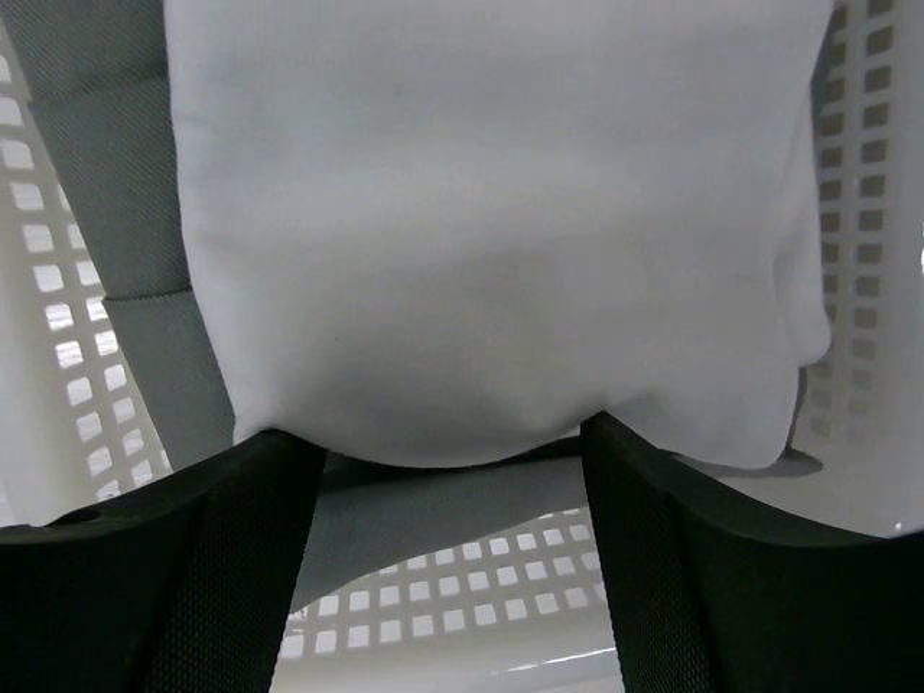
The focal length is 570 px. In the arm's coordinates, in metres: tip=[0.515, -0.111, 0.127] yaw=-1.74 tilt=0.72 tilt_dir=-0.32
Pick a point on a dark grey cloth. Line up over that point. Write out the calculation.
Dark grey cloth: pixel (420, 511)
Going straight down, the gripper lands at: (452, 415)
Gap right in the picture ≈ -0.009 m
Gap up in the picture ≈ -0.026 m
Picture right, in the arm's axes = (cos(yaw), sin(yaw)) = (cos(-1.74), sin(-1.74)) = (-0.168, -0.986)
Picture up, in the arm's axes = (-sin(yaw), cos(yaw)) = (0.986, -0.168)
Move = gap right × picture right + gap up × picture up = -0.009 × (-0.168, -0.986) + (-0.026) × (0.986, -0.168) = (-0.024, 0.013) m
Target = tip + move = (0.515, -0.111) + (-0.024, 0.013) = (0.491, -0.098) m
Length of the move = √((-0.024)² + 0.013²) = 0.027 m
Lined up before the move (within 0.02 m)? 0.027 ≥ 0.02, so no
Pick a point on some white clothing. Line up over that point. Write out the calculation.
White clothing: pixel (491, 217)
Going straight down, the gripper lands at: (452, 415)
Gap right in the picture ≈ 0.007 m
Gap up in the picture ≈ 0.050 m
Picture right, in the arm's axes = (cos(yaw), sin(yaw)) = (cos(-1.74), sin(-1.74)) = (-0.168, -0.986)
Picture up, in the arm's axes = (-sin(yaw), cos(yaw)) = (0.986, -0.168)
Move = gap right × picture right + gap up × picture up = 0.007 × (-0.168, -0.986) + 0.050 × (0.986, -0.168) = (0.048, -0.015) m
Target = tip + move = (0.515, -0.111) + (0.048, -0.015) = (0.563, -0.126) m
Length of the move = √(0.048² + (-0.015)²) = 0.050 m
Lined up before the move (within 0.02 m)? 0.050 ≥ 0.02, so no
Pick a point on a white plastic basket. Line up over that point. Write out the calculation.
White plastic basket: pixel (58, 332)
Going straight down, the gripper lands at: (452, 415)
Gap right in the picture ≈ -0.101 m
Gap up in the picture ≈ 0.022 m
Picture right, in the arm's axes = (cos(yaw), sin(yaw)) = (cos(-1.74), sin(-1.74)) = (-0.168, -0.986)
Picture up, in the arm's axes = (-sin(yaw), cos(yaw)) = (0.986, -0.168)
Move = gap right × picture right + gap up × picture up = -0.101 × (-0.168, -0.986) + 0.022 × (0.986, -0.168) = (0.039, 0.096) m
Target = tip + move = (0.515, -0.111) + (0.039, 0.096) = (0.554, -0.015) m
Length of the move = √(0.039² + 0.096²) = 0.104 m
Lined up before the move (within 0.02 m)? 0.104 ≥ 0.02, so no
